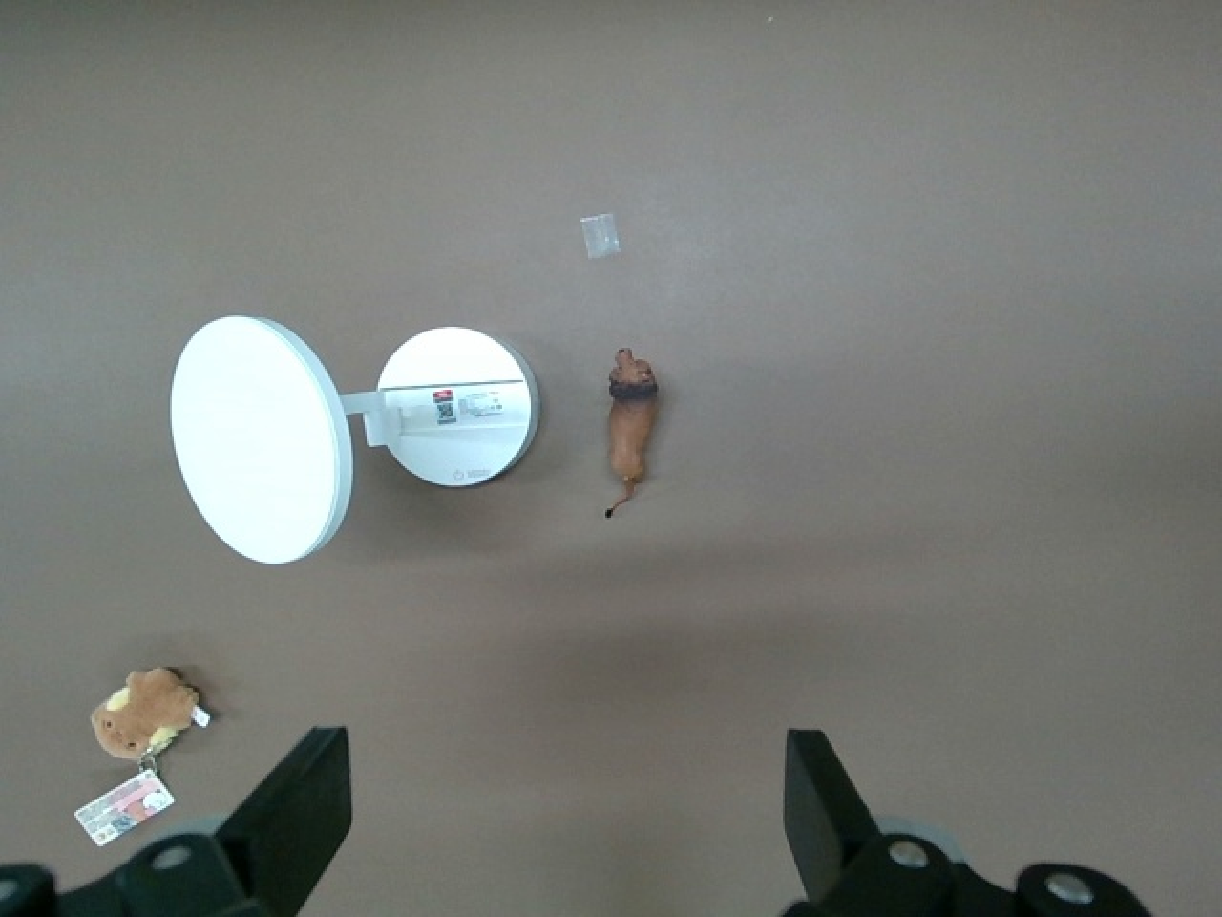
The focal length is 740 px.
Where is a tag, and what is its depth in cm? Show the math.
Position in the image: (142, 797)
Edge pixels: (87, 830), (162, 784)
Size in pixels = sqrt((162 - 87)**2 + (830 - 784)**2) = 88 px
Physical size ~ 7.7 cm
Distance = focal length * physical size / size in pixels = 740 * 7.7 / 88 = 64.8 cm
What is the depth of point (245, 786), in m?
0.629
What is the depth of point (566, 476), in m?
0.576
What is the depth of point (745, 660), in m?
0.581
